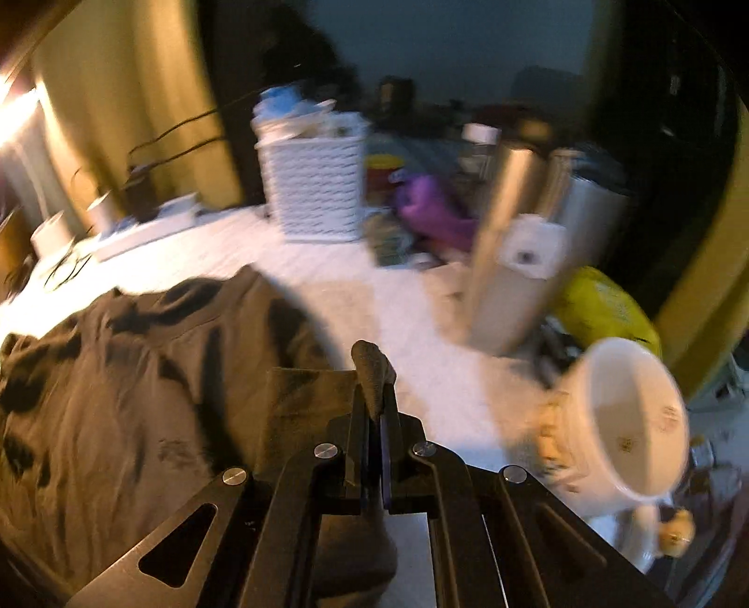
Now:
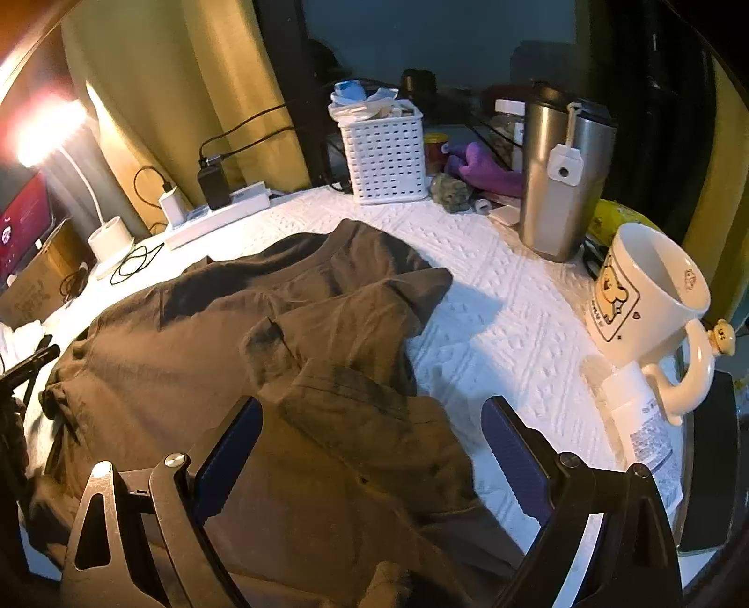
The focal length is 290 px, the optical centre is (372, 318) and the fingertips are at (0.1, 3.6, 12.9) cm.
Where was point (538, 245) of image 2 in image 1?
[475, 334]
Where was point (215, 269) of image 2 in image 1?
[113, 310]
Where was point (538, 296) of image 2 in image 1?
[455, 409]
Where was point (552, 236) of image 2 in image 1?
[495, 332]
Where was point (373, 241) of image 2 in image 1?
[262, 307]
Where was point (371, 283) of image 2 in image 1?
[245, 365]
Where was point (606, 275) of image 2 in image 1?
[546, 418]
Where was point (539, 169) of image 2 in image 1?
[494, 239]
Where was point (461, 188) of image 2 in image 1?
[394, 238]
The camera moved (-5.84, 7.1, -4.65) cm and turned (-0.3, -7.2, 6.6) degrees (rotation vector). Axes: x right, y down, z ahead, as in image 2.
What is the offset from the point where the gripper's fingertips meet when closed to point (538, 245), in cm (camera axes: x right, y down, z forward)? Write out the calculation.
In image 1: (475, 334)
Lens distortion: too large to triangulate
Estimated depth ≈ 23.3 cm
Right of the camera ≈ 15.6 cm
Down from the camera ≈ -6.9 cm
From the fingertips = (right, down, depth) - fingertips = (15.6, -6.9, 23.3) - (0.1, 3.6, 12.9) = (15.5, -10.5, 10.4) cm
Is that point where the fingertips would close? no
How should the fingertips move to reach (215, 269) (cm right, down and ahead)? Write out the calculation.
In image 1: (113, 310)
Lens distortion: too large to triangulate
Estimated depth ≈ 26.8 cm
Right of the camera ≈ -16.4 cm
Down from the camera ≈ -5.2 cm
From the fingertips = (right, down, depth) - fingertips = (-16.4, -5.2, 26.8) - (0.1, 3.6, 12.9) = (-16.5, -8.8, 13.9) cm
Is that point where the fingertips would close? no
